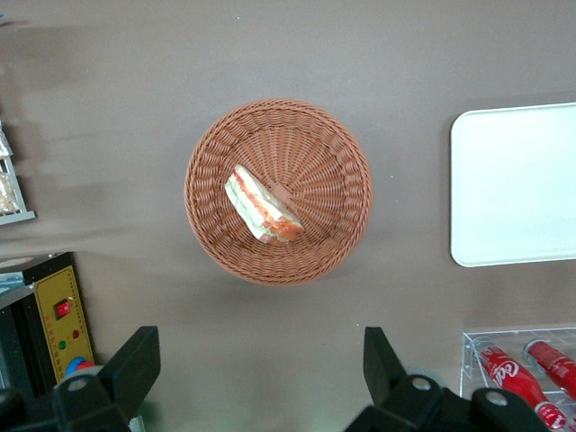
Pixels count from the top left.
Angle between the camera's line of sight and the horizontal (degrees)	81 degrees
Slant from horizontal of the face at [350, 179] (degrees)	57 degrees
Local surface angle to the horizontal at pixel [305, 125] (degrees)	54 degrees
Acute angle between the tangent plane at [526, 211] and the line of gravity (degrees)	90 degrees
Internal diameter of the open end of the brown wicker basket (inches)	10.8 inches
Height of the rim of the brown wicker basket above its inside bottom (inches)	1.7 inches
